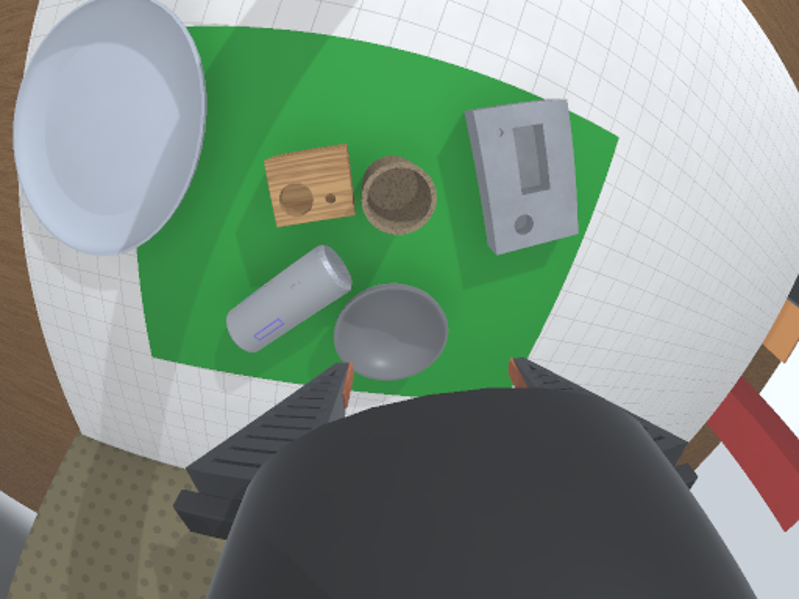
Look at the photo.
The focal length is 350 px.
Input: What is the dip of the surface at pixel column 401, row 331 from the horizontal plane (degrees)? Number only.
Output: 1
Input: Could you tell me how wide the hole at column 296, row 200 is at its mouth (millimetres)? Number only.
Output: 30
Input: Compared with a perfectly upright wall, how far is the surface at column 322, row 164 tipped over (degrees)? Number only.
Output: 90
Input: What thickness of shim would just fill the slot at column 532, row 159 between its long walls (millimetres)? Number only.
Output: 32
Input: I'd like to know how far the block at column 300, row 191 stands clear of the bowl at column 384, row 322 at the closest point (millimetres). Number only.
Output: 77
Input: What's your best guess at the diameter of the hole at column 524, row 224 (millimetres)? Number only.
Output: 22
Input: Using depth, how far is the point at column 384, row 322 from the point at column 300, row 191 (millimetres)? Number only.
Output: 176
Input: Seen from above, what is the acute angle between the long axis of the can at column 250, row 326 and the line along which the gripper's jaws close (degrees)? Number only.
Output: 31
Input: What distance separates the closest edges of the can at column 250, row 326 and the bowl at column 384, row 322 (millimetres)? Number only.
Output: 9
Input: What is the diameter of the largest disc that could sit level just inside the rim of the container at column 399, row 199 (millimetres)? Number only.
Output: 51
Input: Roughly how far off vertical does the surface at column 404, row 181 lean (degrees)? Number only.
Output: 90
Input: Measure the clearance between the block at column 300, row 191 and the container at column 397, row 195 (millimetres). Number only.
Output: 8
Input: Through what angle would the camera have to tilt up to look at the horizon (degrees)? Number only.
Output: 60
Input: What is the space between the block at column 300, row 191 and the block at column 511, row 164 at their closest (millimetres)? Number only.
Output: 114
